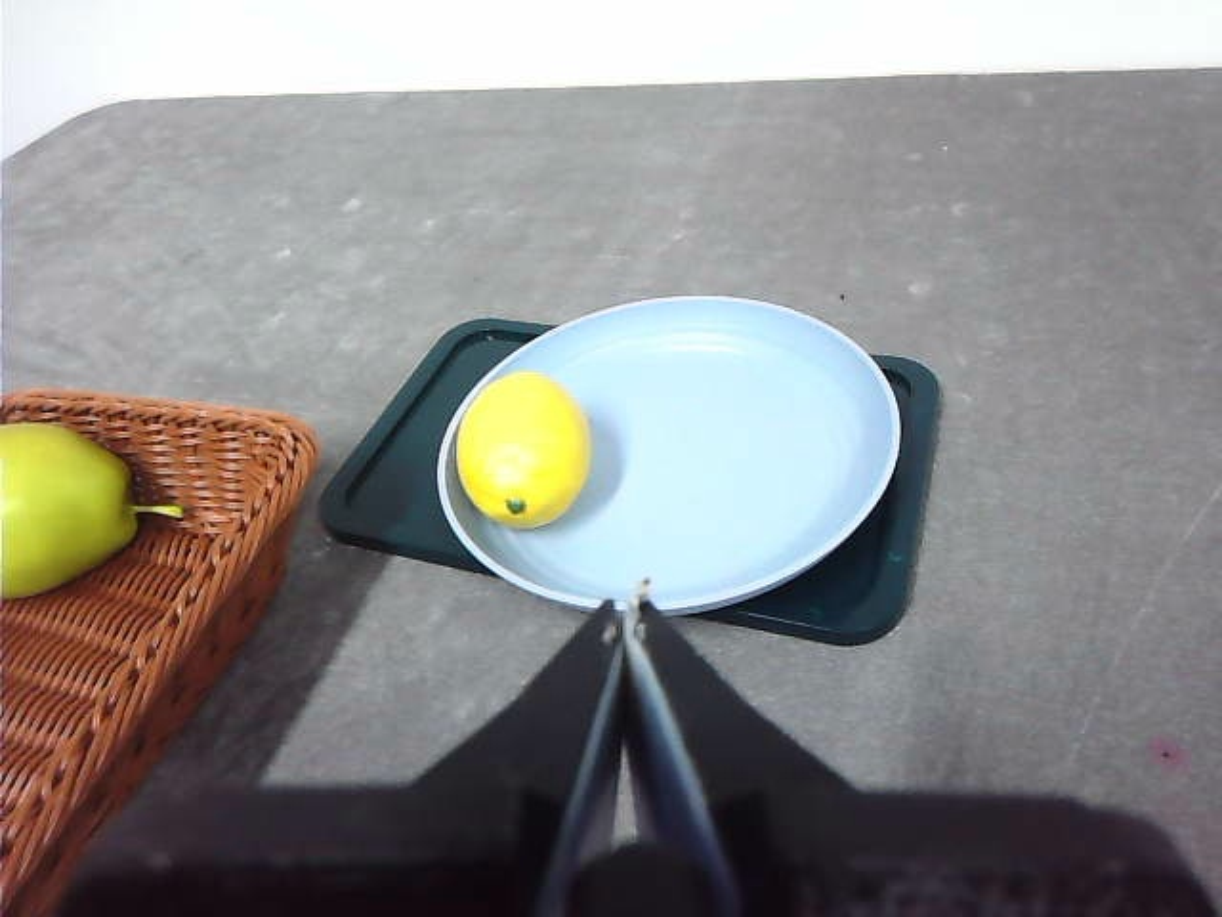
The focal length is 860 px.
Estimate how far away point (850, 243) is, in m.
0.51
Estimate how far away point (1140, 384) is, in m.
0.39
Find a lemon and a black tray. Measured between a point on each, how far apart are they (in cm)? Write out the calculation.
Lemon: pixel (522, 446), depth ≈ 34.1 cm
Black tray: pixel (883, 574), depth ≈ 33.1 cm
Gap in the image plane ≈ 14.8 cm
Depth gap = 34.1 - 33.1 = 1.0 cm
Distance = √(gap in the image plane² + depth gap²) = √(14.8² + 1.0²) = 14.8 cm
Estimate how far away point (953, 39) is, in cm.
63.2
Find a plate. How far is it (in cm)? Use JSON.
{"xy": [764, 430], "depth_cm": 39.0}
